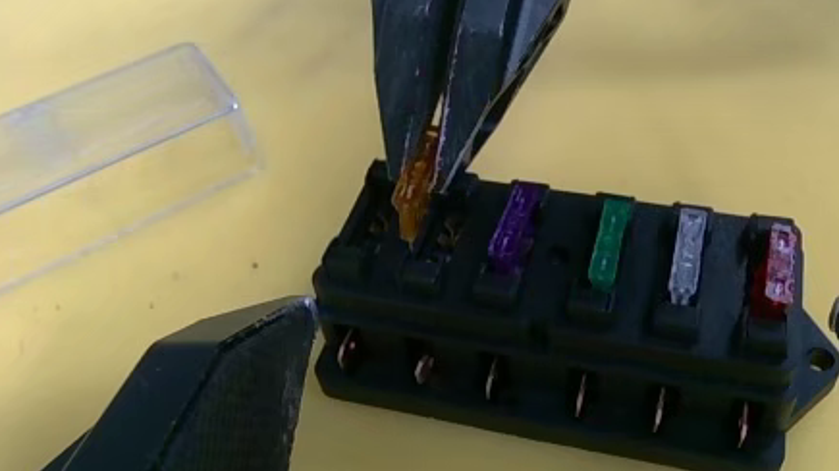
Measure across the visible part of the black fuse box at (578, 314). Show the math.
True size ≈ 5.1 cm
Edges: (553, 440), (603, 195)
Size in the image = √((603 − 553)² + (440 − 195)²) = 250 px
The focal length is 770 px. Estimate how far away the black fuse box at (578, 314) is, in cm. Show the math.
Distance from the camera = focal length × true size ÷ size in the image = 770 × 5.1 ÷ 250 = 15.7 cm
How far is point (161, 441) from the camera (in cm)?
6.3
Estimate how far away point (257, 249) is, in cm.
19.0
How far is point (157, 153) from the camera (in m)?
0.210
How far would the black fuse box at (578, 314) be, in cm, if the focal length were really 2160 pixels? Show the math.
Distance from the camera = focal length × true size ÷ size in the image = 2160 × 5.1 ÷ 250 = 44.1 cm
